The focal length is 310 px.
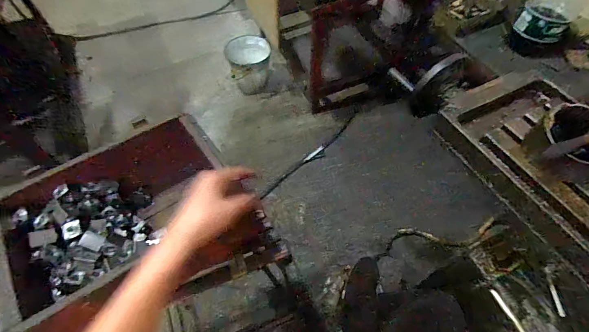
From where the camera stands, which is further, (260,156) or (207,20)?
(207,20)

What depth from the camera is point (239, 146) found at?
5.573 feet

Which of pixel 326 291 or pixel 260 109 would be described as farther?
pixel 260 109

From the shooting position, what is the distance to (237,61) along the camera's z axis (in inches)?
68.15

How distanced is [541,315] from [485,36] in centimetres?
125.1

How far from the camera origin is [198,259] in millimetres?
566

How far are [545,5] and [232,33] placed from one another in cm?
202.8

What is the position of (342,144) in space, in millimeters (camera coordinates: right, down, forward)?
(243, -111, 1576)

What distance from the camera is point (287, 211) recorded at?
1421 mm

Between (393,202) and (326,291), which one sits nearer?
(326,291)

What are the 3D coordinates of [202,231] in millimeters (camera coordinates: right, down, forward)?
(-110, 78, 372)

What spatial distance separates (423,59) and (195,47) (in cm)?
176.1

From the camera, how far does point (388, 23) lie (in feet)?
5.056

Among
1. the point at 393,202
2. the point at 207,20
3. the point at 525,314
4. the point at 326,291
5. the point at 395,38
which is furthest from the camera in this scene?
the point at 207,20

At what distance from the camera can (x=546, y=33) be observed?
1.187 meters

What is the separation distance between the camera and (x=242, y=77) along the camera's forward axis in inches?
69.65

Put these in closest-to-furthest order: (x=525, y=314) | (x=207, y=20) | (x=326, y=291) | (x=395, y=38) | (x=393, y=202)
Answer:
(x=525, y=314), (x=326, y=291), (x=393, y=202), (x=395, y=38), (x=207, y=20)

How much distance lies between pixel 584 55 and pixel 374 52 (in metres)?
0.830

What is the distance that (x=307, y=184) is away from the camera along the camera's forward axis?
1.517 m

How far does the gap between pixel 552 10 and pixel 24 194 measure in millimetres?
1778

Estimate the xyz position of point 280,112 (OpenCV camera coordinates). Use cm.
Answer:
(-8.0, -29.4, 171.6)

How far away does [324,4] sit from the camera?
137.0 cm

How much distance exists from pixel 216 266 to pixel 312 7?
3.940 ft
